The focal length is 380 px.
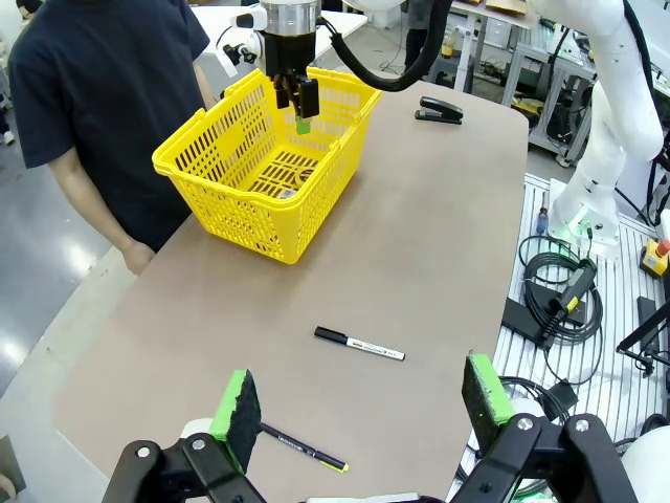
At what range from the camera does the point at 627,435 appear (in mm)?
557

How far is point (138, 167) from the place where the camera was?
28.01 inches

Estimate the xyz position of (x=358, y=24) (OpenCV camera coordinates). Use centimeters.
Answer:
(10.8, -98.5, 141.0)

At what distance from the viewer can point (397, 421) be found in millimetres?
483

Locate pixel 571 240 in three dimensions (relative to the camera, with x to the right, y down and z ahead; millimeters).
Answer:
(605, -40, 835)

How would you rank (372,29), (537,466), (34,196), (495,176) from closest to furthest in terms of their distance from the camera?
(537,466) → (495,176) → (34,196) → (372,29)

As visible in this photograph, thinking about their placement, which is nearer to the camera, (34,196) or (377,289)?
(377,289)

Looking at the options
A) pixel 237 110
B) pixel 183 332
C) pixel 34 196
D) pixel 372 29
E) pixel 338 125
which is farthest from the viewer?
pixel 372 29

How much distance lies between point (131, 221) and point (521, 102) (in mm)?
2648

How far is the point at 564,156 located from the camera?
2.198 m

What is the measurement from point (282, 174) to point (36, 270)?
1.851 meters

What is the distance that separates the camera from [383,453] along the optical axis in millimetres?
458

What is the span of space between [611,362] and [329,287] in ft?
2.141

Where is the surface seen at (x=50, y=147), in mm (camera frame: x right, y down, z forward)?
(-531, -205, 553)

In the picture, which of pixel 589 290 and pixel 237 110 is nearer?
pixel 237 110

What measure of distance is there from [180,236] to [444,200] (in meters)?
0.514

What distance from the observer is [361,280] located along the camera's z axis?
61.9 centimetres

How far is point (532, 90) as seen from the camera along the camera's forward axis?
2.492m

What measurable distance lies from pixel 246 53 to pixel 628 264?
103.0 cm

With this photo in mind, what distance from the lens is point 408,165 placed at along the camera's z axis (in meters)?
0.789

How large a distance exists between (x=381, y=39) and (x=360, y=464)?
3894 mm

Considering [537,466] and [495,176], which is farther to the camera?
[495,176]

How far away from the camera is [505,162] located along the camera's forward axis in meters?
0.807
